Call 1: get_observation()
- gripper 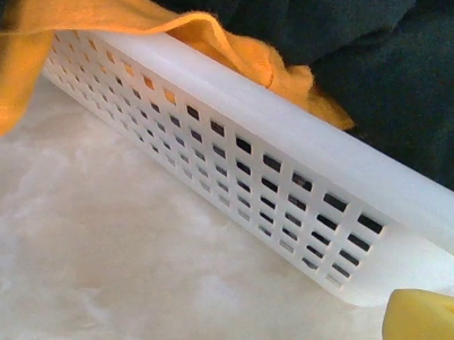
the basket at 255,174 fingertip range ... 6.6 cm
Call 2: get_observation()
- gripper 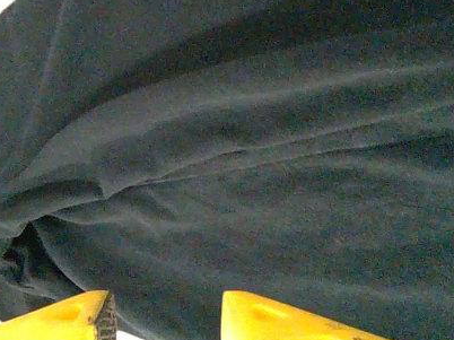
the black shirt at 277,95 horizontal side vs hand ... right
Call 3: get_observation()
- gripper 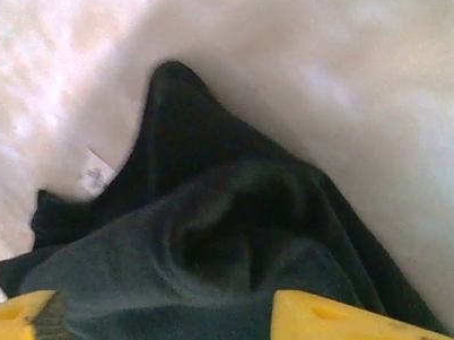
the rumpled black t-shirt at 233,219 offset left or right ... 2.3 cm to the right
